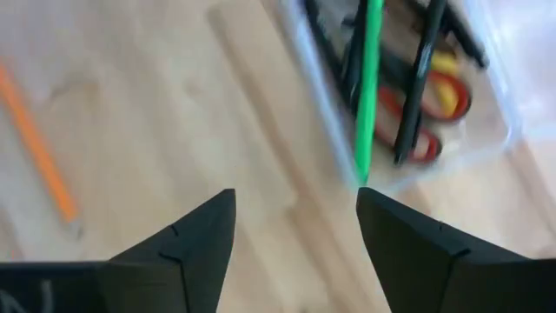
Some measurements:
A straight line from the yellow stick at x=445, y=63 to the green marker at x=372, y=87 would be 7.1 cm long.
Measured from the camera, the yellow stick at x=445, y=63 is 21.5 cm away.
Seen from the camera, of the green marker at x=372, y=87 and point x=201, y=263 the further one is the green marker at x=372, y=87.
